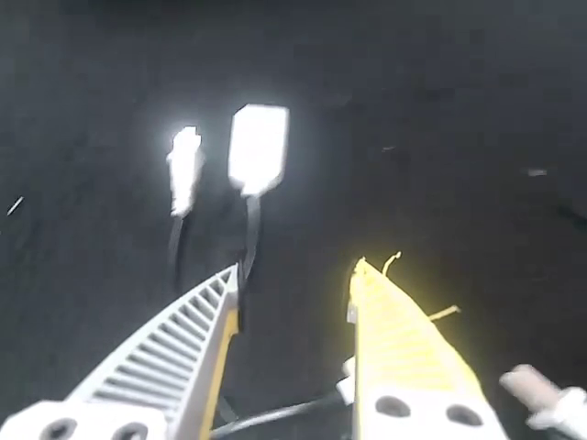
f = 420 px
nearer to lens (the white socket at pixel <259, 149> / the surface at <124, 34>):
white socket at pixel <259, 149>
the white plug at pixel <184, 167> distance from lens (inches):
11.2
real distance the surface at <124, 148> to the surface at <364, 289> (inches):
9.3
